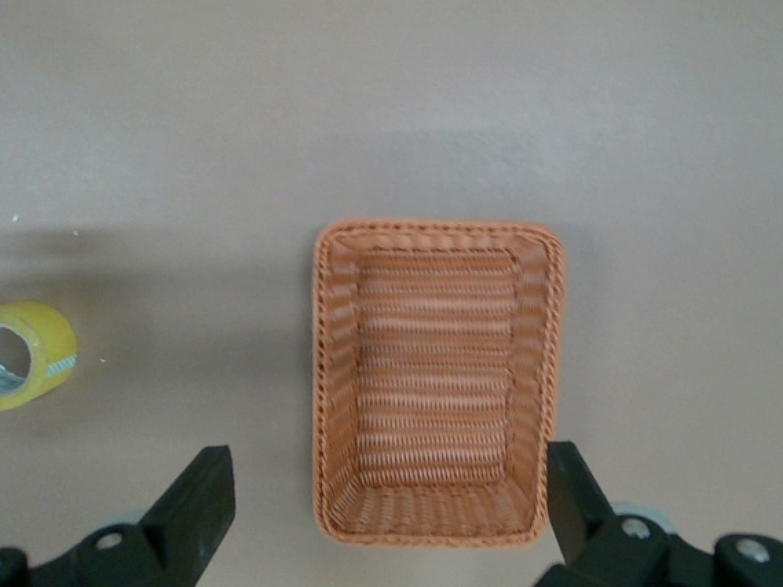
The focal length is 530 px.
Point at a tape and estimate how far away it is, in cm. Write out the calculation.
Location: (41, 326)
Edges: (29, 301), (29, 400)
Size in pixels = 400 - 301 = 99 px
Physical size ~ 10.6 cm
Depth = focal length * physical size / size in pixels = 530 * 10.6 / 99 = 56.7 cm
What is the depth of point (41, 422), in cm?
60.6
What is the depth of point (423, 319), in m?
0.585
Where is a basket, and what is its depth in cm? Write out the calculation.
Location: (439, 312)
Edges: (433, 544), (440, 221)
Size in pixels = sqrt((440 - 433)**2 + (544 - 221)**2) = 323 px
Physical size ~ 33.5 cm
Depth = focal length * physical size / size in pixels = 530 * 33.5 / 323 = 55.0 cm
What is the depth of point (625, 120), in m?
0.558
